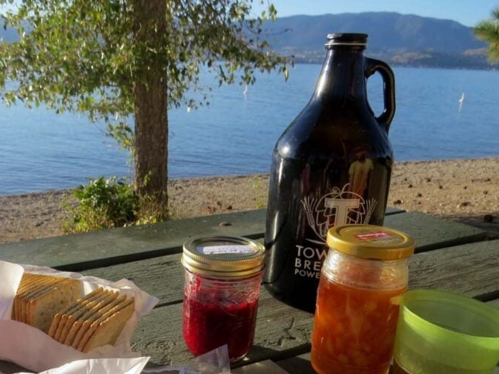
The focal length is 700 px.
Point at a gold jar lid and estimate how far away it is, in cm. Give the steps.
Pixel: (370, 242)
Opposite edges: (326, 236), (413, 247)
Size in pixels = sqrt((413 - 326)^2 + (247 - 236)^2) = 88 px
Actual size ≈ 6.7 cm
Distance = focal length * actual size / size in pixels = 700 * 6.7 / 88 = 53.3 cm
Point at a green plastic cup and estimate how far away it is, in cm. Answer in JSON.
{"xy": [445, 351], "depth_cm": 50.7}
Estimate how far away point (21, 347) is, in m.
0.608
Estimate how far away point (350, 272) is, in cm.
54.7
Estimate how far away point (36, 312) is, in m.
0.625
